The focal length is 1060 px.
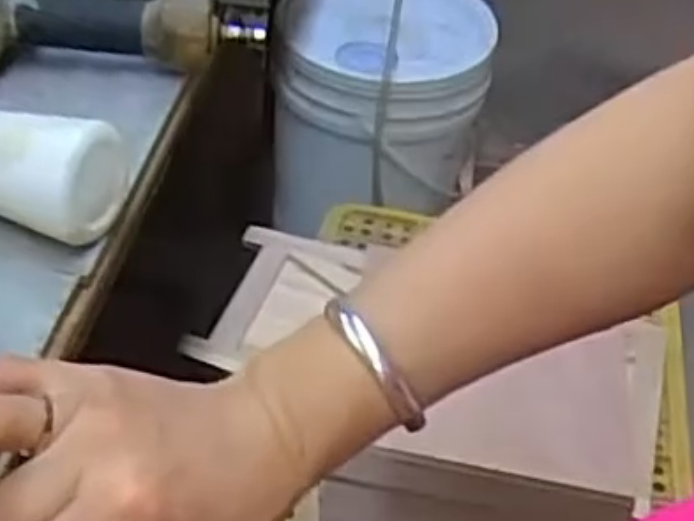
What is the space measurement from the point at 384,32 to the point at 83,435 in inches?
43.31

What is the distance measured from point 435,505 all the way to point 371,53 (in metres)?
0.83

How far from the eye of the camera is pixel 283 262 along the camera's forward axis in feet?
3.64

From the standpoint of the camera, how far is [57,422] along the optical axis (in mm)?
361

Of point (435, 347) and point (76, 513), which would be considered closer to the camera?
point (76, 513)

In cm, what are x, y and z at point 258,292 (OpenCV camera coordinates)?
(-8.9, 3.2, 106.4)

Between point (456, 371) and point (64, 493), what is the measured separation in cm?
15.0

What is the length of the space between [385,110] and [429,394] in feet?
3.10

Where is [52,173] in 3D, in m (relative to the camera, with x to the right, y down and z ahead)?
(-0.149, -0.044, 0.528)

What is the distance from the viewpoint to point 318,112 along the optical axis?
1359mm

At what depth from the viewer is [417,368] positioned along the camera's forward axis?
0.40 meters

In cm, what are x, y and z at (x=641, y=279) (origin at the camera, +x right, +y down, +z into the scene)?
(10.9, 0.7, 39.3)

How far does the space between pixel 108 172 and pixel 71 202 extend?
0.03 m

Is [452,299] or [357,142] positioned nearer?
[452,299]

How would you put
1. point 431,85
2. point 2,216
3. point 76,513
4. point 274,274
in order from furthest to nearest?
point 431,85, point 274,274, point 2,216, point 76,513

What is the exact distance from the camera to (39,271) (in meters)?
0.55

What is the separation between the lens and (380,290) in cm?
41.8

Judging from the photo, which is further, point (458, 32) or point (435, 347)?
point (458, 32)

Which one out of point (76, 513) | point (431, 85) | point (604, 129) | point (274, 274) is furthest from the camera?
point (431, 85)

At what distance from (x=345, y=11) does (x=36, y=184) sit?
0.96 metres

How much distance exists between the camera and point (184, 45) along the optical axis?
0.68 meters

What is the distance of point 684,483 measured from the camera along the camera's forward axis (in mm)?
980

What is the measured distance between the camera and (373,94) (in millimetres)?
1315
